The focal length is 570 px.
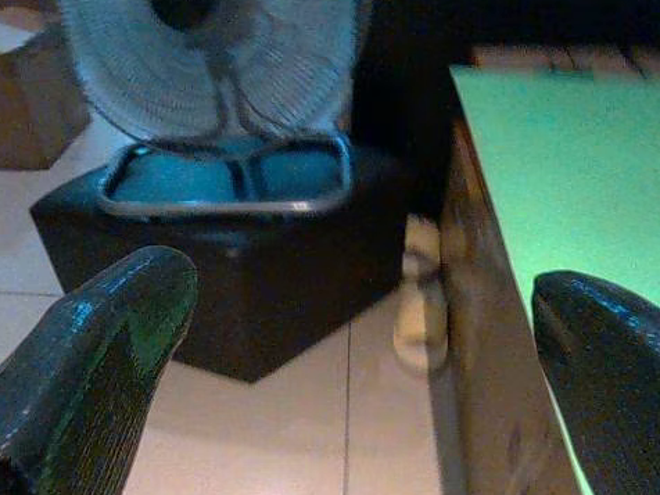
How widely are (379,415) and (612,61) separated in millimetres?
658

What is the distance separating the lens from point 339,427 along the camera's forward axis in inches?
33.48

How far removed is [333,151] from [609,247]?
1.767 feet

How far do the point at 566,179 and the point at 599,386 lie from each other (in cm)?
42.1

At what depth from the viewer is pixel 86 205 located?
787 millimetres

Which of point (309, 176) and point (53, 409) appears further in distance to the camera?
point (309, 176)

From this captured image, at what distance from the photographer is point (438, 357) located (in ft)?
2.992

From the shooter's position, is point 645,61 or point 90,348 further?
point 645,61

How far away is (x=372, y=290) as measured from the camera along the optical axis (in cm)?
97.4

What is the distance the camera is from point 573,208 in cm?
43.8

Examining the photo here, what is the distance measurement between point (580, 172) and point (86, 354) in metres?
0.478

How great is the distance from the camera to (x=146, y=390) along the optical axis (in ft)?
0.276

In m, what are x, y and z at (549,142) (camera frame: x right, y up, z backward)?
(0.197, 0.094, -0.509)

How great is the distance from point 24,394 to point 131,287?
23mm

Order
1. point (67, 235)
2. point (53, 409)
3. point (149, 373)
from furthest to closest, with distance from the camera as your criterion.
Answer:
1. point (67, 235)
2. point (149, 373)
3. point (53, 409)

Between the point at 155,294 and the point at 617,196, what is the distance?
450mm

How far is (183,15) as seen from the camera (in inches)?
24.63

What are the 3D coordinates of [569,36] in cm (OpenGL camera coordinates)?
(38.2, 33.7, -90.0)

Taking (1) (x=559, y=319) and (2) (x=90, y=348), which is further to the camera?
(1) (x=559, y=319)

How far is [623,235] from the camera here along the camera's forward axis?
416 mm

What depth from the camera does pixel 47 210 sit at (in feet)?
2.625

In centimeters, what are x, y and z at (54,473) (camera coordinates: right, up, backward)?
(-3.0, -2.4, -6.0)

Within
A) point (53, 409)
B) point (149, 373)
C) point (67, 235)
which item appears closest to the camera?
point (53, 409)
